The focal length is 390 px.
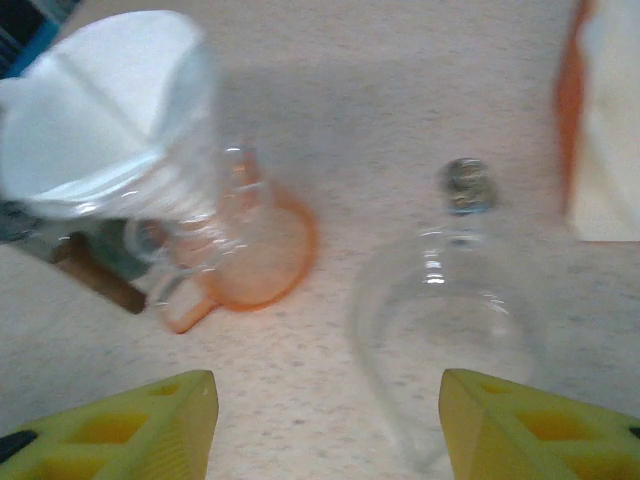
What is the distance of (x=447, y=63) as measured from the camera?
34.5cm

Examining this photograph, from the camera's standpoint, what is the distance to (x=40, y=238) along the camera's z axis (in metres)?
0.27

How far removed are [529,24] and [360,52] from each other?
0.15 meters

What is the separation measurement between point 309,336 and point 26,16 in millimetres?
747

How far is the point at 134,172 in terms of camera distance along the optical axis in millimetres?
145

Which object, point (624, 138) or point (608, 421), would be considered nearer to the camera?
point (608, 421)

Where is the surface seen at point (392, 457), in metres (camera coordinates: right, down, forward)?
(0.042, 0.125, 0.228)

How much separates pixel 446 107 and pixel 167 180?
251mm

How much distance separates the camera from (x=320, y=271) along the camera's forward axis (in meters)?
0.29

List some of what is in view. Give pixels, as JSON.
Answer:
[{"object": "clear glass dripper", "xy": [450, 300]}]

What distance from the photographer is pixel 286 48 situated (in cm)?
42.3

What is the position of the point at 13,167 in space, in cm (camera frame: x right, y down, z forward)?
(-12.9, -3.2, 16.3)

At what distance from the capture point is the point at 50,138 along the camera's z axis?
17.7 centimetres

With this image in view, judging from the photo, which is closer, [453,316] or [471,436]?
[471,436]

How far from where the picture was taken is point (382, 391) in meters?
0.25

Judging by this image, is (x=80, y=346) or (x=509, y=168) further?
(x=80, y=346)

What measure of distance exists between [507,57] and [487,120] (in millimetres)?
69

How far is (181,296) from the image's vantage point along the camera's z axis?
323mm
